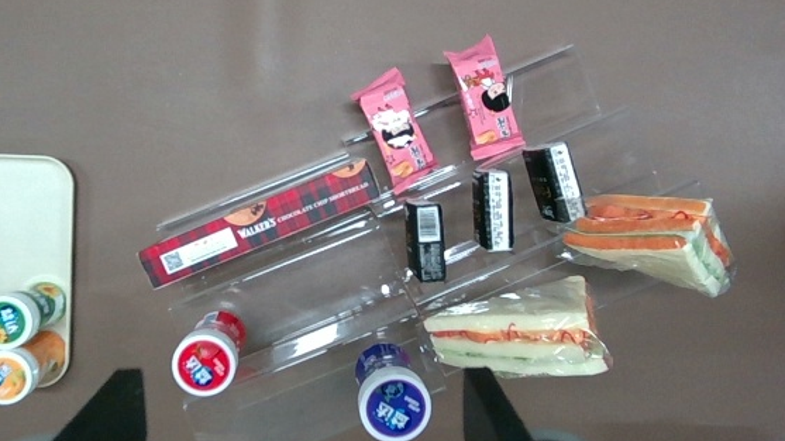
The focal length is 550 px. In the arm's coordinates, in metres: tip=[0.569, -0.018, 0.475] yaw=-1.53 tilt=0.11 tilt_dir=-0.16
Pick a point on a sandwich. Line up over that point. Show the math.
Sandwich: pixel (539, 330)
Going straight down, the gripper lands at: (328, 226)
Error right in the picture ~ 0.163 m
Error up in the picture ~ -0.064 m
Picture right, in the arm's axes = (cos(yaw), sin(yaw)) = (cos(-1.53), sin(-1.53)) = (0.041, -0.999)
Picture up, in the arm's axes = (-sin(yaw), cos(yaw)) = (0.999, 0.041)
Move = error right * picture right + error up * picture up = 0.163 * (0.041, -0.999) + (-0.064) * (0.999, 0.041) = (-0.057, -0.165) m
New position = tip + move = (0.569, -0.018) + (-0.057, -0.165) = (0.512, -0.183) m
Distance to move = sqrt((-0.057)**2 + (-0.165)**2) = 0.175 m
Lined up already (within 0.02 m)? 0.175 >= 0.02, so no
